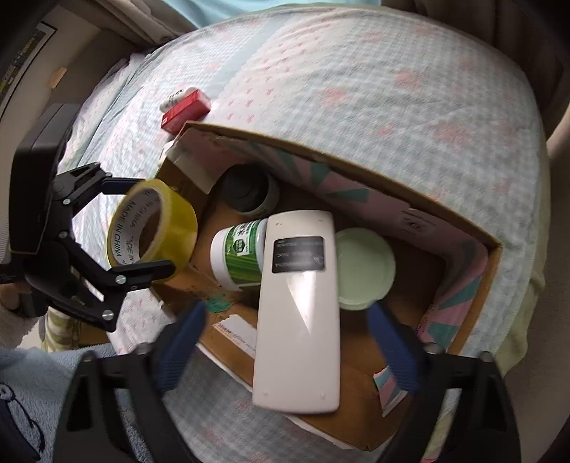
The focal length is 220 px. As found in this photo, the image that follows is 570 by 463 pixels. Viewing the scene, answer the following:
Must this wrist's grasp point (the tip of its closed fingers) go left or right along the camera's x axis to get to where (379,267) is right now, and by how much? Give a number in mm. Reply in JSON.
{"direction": "right", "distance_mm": 74}

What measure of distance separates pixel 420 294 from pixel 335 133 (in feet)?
0.684

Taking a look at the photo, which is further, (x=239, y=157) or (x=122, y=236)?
(x=239, y=157)

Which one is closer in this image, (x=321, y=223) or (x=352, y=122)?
(x=321, y=223)

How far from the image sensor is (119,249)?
0.181 meters

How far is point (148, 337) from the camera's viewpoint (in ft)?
1.018

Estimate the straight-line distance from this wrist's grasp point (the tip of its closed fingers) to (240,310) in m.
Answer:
0.105

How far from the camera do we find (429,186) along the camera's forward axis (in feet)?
0.637

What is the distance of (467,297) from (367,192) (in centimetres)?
10.3

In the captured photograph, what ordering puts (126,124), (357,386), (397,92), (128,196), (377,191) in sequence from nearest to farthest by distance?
(377,191)
(357,386)
(128,196)
(397,92)
(126,124)

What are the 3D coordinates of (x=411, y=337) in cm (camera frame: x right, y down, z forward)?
(5.2, 3.9, 7.4)

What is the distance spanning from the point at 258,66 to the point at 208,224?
1.083 ft

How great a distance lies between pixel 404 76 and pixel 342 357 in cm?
38.5

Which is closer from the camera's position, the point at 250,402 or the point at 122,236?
the point at 122,236

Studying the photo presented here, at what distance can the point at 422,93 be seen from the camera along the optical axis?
20.4 centimetres

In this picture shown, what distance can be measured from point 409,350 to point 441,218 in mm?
91

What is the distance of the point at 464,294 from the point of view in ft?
0.362

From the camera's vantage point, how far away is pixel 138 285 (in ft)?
0.416

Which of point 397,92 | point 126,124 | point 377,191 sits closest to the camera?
point 377,191

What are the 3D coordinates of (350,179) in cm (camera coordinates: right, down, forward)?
(4.5, -4.5, 14.4)

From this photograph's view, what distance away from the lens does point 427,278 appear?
0.584 ft

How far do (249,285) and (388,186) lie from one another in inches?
5.40

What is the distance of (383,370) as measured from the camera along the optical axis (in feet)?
0.561

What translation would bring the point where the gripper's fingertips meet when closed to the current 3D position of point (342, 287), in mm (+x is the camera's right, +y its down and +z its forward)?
(46, 0, 45)

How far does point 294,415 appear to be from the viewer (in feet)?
0.386

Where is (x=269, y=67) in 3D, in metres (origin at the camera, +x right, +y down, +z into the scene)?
(-0.030, -0.332, 0.311)

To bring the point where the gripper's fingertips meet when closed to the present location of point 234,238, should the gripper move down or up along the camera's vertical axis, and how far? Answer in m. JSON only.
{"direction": "up", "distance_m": 0.041}
